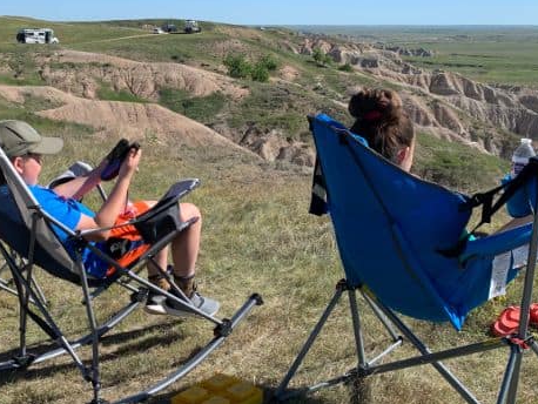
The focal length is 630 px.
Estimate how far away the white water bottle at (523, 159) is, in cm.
332.6
